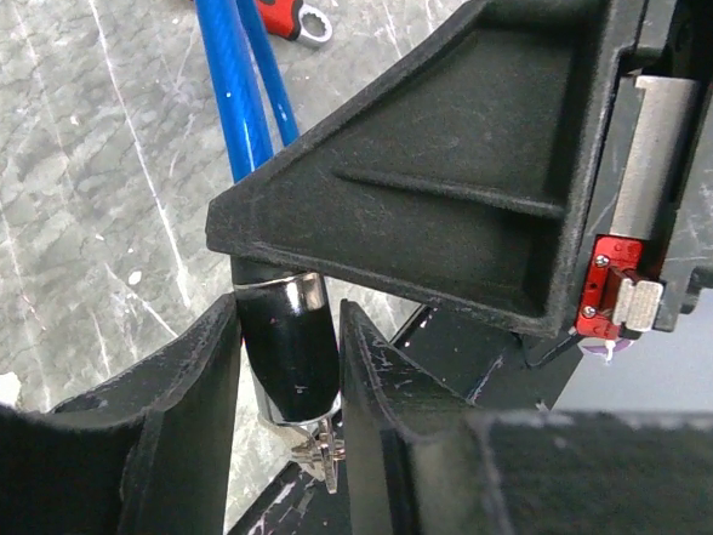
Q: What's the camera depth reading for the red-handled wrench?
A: 366 mm
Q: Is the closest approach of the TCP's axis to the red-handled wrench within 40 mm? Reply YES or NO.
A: NO
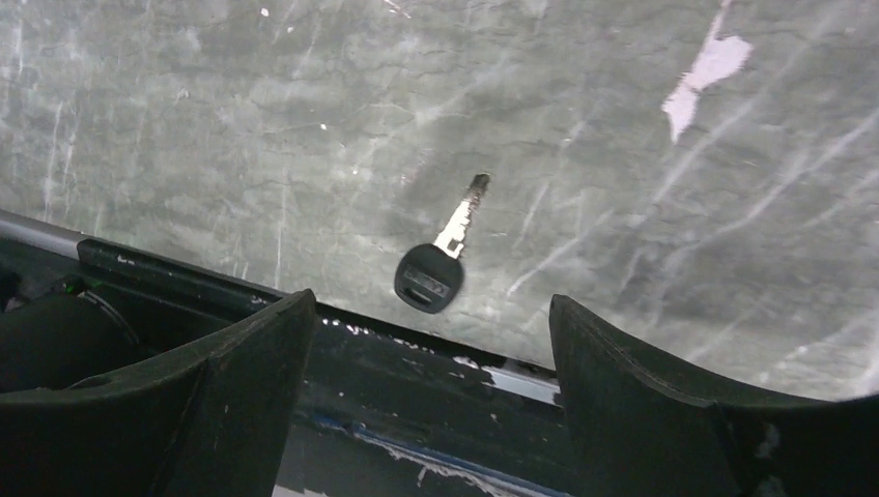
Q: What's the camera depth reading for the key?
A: 184 mm
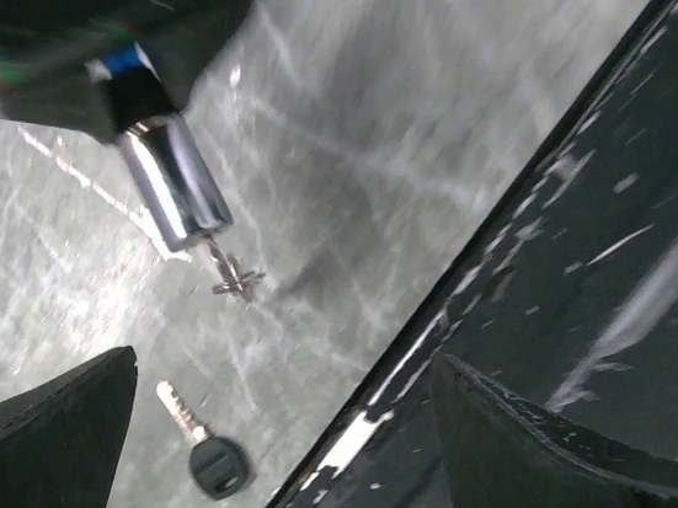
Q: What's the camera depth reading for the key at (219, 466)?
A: 255 mm
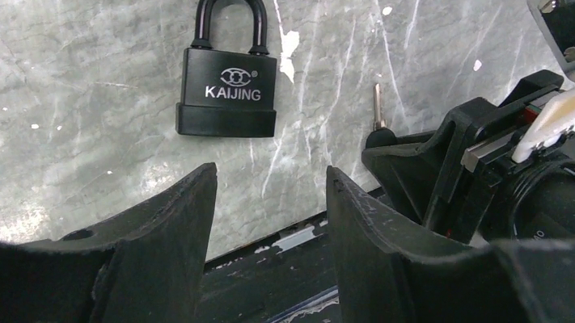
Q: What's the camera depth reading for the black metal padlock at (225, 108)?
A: 193 mm
